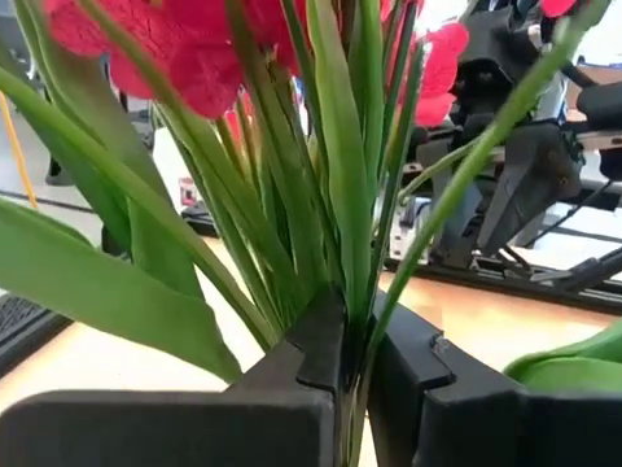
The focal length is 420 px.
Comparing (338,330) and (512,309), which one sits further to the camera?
(512,309)

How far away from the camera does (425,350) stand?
6.9 cm

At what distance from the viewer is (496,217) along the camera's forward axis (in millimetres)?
251

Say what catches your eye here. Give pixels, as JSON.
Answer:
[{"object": "red flowers", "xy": [192, 65]}]

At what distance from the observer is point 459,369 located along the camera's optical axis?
6.4 centimetres

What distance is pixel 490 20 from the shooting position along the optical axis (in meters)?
0.25

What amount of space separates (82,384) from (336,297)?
1.033ft

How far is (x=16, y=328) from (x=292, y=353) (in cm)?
38.9

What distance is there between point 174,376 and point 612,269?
1.653 feet

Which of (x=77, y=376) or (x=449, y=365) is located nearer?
(x=449, y=365)

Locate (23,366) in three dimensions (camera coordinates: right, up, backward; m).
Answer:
(-0.234, -0.109, -0.338)

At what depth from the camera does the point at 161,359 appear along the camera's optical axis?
36.2 cm

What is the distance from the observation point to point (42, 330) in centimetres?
36.6

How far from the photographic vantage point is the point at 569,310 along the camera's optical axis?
519mm

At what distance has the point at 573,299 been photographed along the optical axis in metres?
0.52

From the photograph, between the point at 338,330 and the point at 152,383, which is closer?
the point at 338,330

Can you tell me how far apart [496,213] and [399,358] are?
8.23 inches

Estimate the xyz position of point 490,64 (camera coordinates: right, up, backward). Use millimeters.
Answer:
(108, 101, -251)
